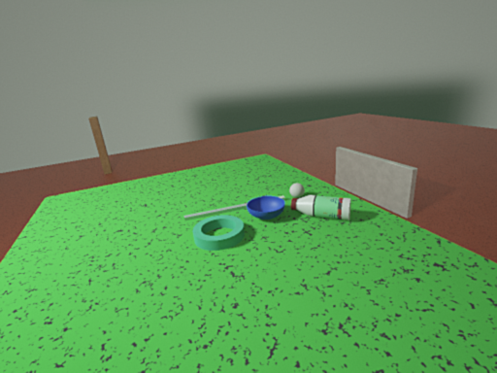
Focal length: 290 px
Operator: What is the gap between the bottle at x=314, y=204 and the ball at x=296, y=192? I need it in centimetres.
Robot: 6.0
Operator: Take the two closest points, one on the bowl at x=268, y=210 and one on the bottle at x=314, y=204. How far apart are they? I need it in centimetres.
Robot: 1.4
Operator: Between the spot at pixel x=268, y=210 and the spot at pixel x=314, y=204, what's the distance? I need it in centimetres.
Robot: 12.2
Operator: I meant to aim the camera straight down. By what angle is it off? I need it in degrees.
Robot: 69
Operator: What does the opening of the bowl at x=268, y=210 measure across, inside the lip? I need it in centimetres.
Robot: 8.8
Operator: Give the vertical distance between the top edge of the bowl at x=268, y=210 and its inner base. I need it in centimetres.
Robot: 3.1
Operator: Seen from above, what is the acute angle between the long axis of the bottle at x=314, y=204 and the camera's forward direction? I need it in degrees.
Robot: 64
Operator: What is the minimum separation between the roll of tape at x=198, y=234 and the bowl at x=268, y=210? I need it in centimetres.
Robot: 3.3
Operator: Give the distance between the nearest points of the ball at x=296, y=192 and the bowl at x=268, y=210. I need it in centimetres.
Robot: 6.9
